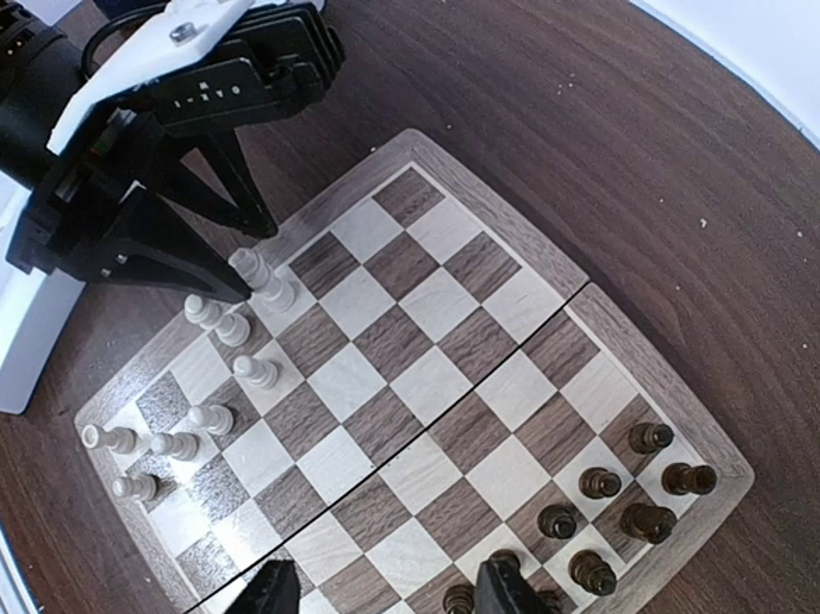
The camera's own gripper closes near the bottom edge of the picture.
How much farther forward along the gripper's axis is the checked wooden chessboard at (461, 374) than the fingertips? No need to be exact. Reply in plain English. 138 mm.
Does the checked wooden chessboard at (461, 374) lie on the left-hand or right-hand side of the gripper? Reply in plain English. right
